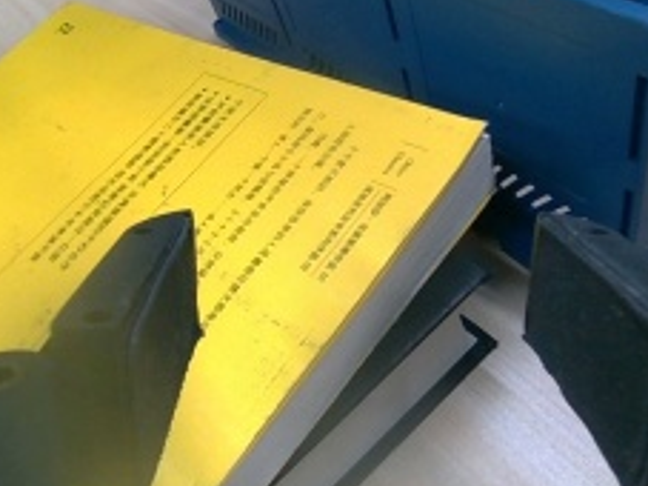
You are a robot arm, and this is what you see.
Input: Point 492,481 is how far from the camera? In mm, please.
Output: 166 millimetres
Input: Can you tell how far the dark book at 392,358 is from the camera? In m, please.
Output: 0.153 metres
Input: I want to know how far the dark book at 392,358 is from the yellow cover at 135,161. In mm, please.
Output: 103 millimetres
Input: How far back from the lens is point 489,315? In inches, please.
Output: 7.6 inches
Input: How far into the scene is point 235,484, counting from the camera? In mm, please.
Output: 131 millimetres
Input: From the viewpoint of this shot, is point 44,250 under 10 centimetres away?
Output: no
